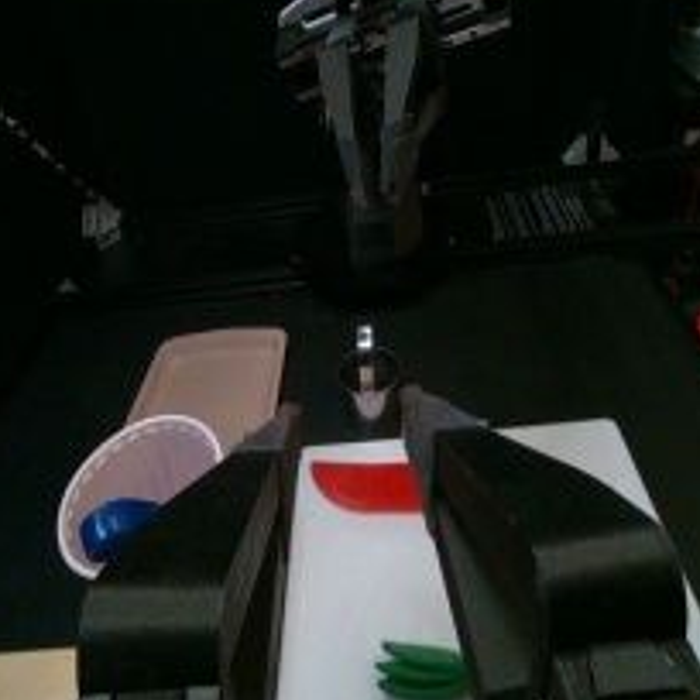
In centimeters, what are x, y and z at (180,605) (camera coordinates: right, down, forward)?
(-2.2, 2.5, 7.1)

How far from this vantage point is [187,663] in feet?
0.228

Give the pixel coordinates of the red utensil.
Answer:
[365, 485]

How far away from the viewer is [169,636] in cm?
7.0

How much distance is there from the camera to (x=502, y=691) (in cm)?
10.1

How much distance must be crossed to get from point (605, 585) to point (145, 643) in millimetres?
61

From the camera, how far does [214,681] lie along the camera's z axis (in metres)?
0.070

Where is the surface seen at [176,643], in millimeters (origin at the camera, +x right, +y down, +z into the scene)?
(-22, 29, 70)

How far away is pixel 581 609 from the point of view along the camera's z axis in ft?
0.236

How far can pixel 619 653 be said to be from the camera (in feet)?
0.236

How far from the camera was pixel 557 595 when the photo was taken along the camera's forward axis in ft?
0.236

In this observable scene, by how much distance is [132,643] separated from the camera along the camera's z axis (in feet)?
0.228
